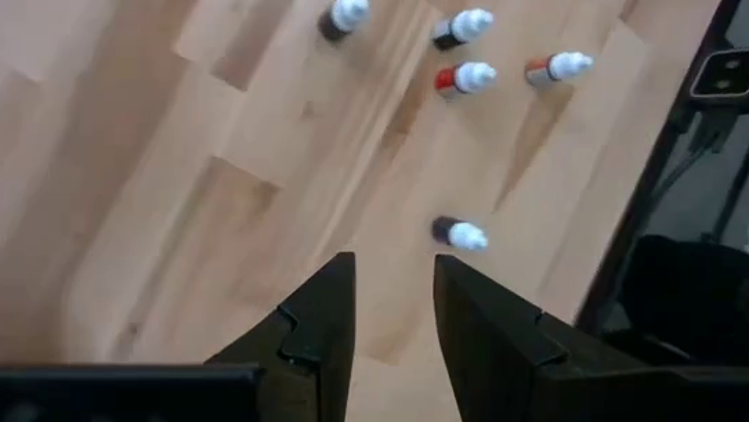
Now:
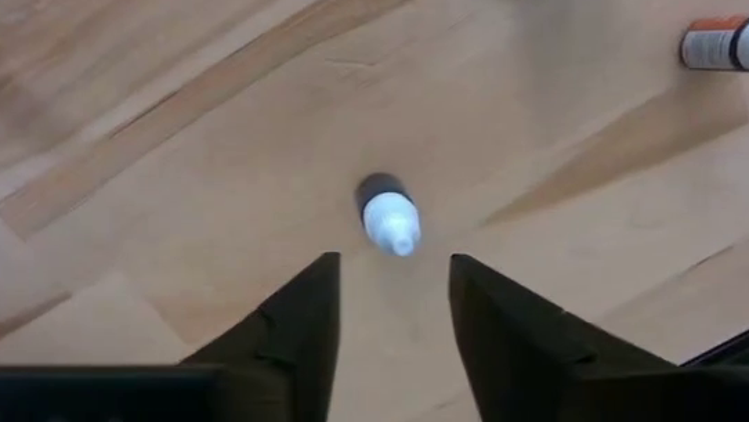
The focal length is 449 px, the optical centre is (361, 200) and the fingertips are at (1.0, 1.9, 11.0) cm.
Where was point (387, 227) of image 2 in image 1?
[472, 239]
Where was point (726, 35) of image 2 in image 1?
[543, 70]
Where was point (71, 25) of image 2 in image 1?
[271, 243]
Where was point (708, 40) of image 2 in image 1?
[537, 74]
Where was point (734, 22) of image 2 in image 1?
[543, 62]
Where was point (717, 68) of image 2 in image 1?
[547, 82]
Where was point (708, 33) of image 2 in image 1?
[536, 71]
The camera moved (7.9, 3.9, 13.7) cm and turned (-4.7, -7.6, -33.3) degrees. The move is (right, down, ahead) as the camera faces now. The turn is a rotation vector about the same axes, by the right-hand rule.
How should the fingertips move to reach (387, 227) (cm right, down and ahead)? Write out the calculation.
Same point in image 1: (472, 239)
Lens distortion: small
Corrected for the turn = (472, 239) rotated by (4.7, 7.6, 33.3) degrees = (502, 278)
Shift in x = 502 - 387 = 115 px
Pixels from centre = 502 - 361 = 141 px
Depth = (focal length · move right - pixels from centre · move ahead) / shift = (449 · 7.9 - 141 · 13.7) / 115 = (3547.1 - 1931.7) / 115 = 1615.4 / 115 = 14.0 cm
Right of the camera = (x - centre x) · depth / focal length = (387 - 361) · 14.0 / 449 = 0.8 cm
Down from the camera = (y - centre y) · depth / focal length = (227 - 200) · 14.0 / 449 = 0.8 cm
From the fingertips = (right, down, depth) - fingertips = (0.8, 0.8, 14.0) - (1.0, 1.9, 11.0) = (-0.2, -1.1, 3.0) cm
Would closing now pinch that exact spot? no
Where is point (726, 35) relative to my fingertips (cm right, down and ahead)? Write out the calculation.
Same point in image 1: (543, 70)
Lens distortion: small
Corrected for the turn = (543, 70) rotated by (4.7, 7.6, 33.3) degrees = (676, 172)
Shift in y = 172 - 35 = 137 px
Pixels from centre = 172 - 200 = -28 px
Depth = (focal length · move down - pixels from centre · move ahead) / shift = (449 · 3.9 - (-28) · 13.7) / 137 = (1751.1 - (-383.6)) / 137 = 2134.7 / 137 = 15.6 cm
Right of the camera ≈ 12.9 cm
Down from the camera ≈ -5.8 cm
From the fingertips = (right, down, depth) - fingertips = (12.9, -5.8, 15.6) - (1.0, 1.9, 11.0) = (11.9, -7.7, 4.6) cm
Would closing now pinch that exact spot? no
